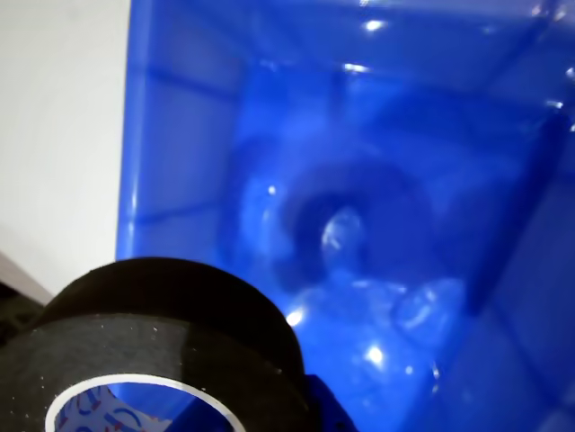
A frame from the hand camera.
### What's the distance from my viewpoint to the spot at (x=60, y=42)?
0.182 metres

### What's the distance from my viewpoint to the spot at (x=84, y=18)?
0.168 metres

### What's the distance from my viewpoint to the spot at (x=67, y=98)?
0.195 metres

### What's the distance from my viewpoint to the spot at (x=103, y=131)?
0.190 metres

### What's the distance from my viewpoint to the spot at (x=73, y=88)?
0.190 metres

